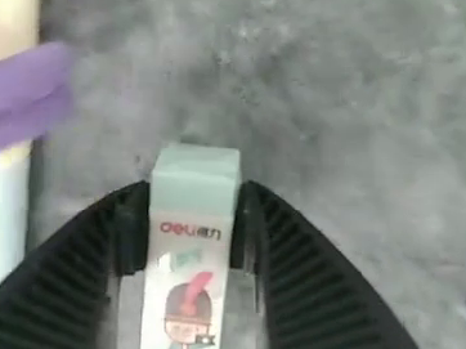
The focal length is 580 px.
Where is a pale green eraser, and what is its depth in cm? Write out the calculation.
Position in the image: (196, 178)
Opposite edges: (151, 176), (239, 184)
Size in pixels = √((239 − 151)² + (184 − 176)²) = 88 px
Actual size ≈ 1.8 cm
Depth = focal length × actual size ÷ size in pixels = 580 × 1.8 ÷ 88 = 11.9 cm
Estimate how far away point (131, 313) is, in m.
0.15
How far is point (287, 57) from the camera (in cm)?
12.8
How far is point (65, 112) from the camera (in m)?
0.14
